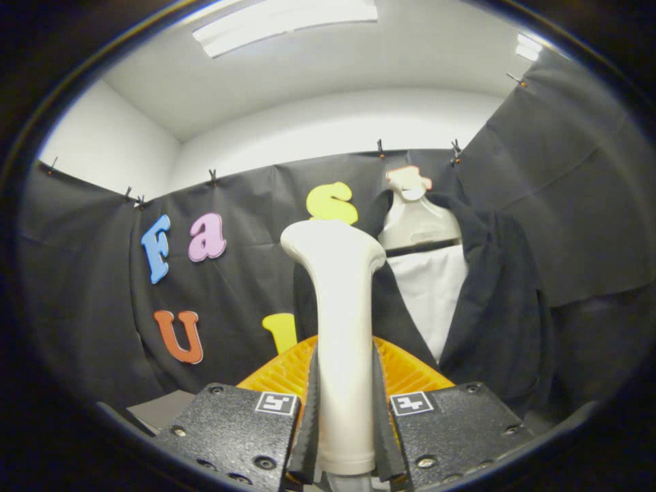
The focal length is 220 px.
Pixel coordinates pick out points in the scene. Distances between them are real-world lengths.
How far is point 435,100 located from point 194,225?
1.709 m

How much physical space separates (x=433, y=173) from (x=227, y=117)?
5.572 ft

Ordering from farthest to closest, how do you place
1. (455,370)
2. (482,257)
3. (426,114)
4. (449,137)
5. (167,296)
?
(426,114) → (449,137) → (167,296) → (482,257) → (455,370)

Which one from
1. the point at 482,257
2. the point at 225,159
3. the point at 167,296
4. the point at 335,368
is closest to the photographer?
the point at 335,368

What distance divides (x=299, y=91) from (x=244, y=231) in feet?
4.363

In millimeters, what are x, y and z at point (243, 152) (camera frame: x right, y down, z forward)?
(-565, -692, 1238)

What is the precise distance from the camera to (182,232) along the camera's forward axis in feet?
2.736

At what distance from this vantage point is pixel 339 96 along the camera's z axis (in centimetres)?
123.3

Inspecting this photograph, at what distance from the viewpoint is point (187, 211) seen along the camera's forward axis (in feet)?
2.830

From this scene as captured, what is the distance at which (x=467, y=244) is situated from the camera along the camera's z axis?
271mm

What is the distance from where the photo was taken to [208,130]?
58.78 inches

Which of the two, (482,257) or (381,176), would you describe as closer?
(482,257)

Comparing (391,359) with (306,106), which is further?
(306,106)

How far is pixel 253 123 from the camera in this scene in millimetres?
1331

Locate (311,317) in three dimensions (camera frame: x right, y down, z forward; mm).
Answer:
(-24, 114, 293)

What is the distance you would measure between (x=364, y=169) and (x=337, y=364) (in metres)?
0.902

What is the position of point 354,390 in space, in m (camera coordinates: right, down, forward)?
(0.010, 0.077, 0.080)

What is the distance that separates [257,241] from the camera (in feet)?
2.635

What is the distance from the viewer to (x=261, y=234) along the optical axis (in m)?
0.810

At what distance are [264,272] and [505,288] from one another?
72.4cm

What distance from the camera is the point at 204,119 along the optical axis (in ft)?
4.460

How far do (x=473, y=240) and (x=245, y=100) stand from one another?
1860 mm

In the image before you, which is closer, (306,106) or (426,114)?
(426,114)
